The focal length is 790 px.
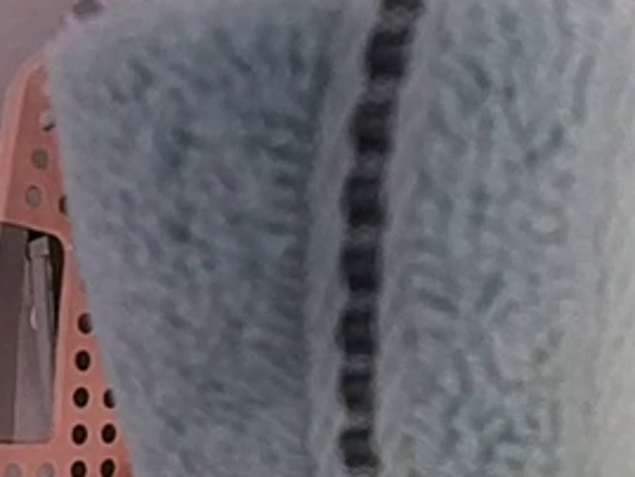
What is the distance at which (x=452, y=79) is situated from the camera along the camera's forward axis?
0.048 m

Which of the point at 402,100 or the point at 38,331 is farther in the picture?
the point at 38,331

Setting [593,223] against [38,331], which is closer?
[593,223]

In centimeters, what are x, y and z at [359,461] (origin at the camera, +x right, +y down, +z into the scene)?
(0.3, 1.7, 5.7)

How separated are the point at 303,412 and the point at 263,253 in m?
0.012

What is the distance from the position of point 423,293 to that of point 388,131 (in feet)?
0.036

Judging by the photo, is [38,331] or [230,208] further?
[38,331]

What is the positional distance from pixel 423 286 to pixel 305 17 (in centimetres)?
1.9

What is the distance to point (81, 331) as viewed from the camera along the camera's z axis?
1.035ft

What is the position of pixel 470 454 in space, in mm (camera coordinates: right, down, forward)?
(11, 16, 56)

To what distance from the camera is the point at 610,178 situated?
0.164 ft

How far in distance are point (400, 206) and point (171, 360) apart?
0.021m

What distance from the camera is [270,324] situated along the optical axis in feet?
0.181

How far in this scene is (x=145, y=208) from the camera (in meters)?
0.056

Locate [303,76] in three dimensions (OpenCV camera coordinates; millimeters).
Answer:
(-1, -10, 51)

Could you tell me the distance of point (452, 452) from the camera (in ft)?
0.183

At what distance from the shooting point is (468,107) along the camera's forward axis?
0.049m

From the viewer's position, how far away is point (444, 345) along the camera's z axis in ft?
0.174

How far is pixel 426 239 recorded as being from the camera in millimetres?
51
